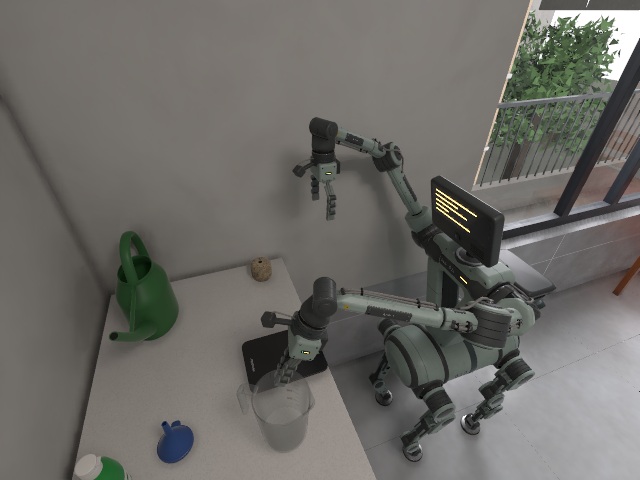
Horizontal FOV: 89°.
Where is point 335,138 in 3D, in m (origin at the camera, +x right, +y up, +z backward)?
(0.042, 0.277, -0.884)

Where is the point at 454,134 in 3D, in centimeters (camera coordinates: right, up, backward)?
(53.4, 41.9, -128.8)

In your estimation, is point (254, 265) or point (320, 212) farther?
point (320, 212)

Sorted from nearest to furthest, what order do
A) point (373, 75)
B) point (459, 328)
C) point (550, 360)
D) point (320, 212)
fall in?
point (459, 328), point (373, 75), point (320, 212), point (550, 360)

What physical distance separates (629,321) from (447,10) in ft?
8.064

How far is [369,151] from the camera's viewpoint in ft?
3.388

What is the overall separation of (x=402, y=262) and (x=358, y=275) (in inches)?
9.53

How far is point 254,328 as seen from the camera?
1.031m

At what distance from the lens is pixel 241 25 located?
0.849 m

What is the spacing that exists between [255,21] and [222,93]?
204 mm

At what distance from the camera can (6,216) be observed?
0.692 meters

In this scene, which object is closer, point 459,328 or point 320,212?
point 459,328

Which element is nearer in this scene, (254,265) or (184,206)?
(184,206)

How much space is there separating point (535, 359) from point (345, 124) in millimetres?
1878

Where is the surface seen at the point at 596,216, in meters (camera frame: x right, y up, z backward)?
(1.861, 0.158, -2.182)

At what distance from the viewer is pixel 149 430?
2.568ft

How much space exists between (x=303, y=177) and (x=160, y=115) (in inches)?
18.90

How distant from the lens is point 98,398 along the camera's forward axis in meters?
0.846

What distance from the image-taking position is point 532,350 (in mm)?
2028

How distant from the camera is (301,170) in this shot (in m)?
0.868

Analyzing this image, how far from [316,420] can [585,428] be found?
1.688 metres

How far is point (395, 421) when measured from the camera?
66.07 inches

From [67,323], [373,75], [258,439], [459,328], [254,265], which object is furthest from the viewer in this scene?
[254,265]
